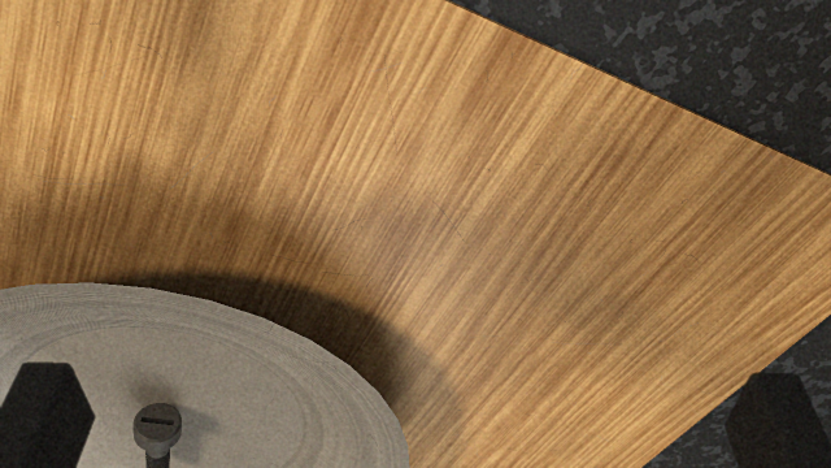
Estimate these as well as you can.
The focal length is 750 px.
How far would the fingers have to move in a straight line to touch the bolt at (157, 433)? Reply in plain English. -> The bolt at (157, 433) is located 0.166 m from the end effector's fingertips.
do i go right to grab the plate at (203, 373)? (yes/no) -> No.
What forward distance along the approach axis separates the fingertips from the plate at (203, 373)? Reply in plain English. -> For the fingertips to be even with the plate at (203, 373), the arm must advance 0.086 m.
side-to-side offset of the point at (249, 342) from fingertips
Reply in plain English. -> The arm's lateral step to align the jaws with the point at (249, 342) is 0.049 m left.
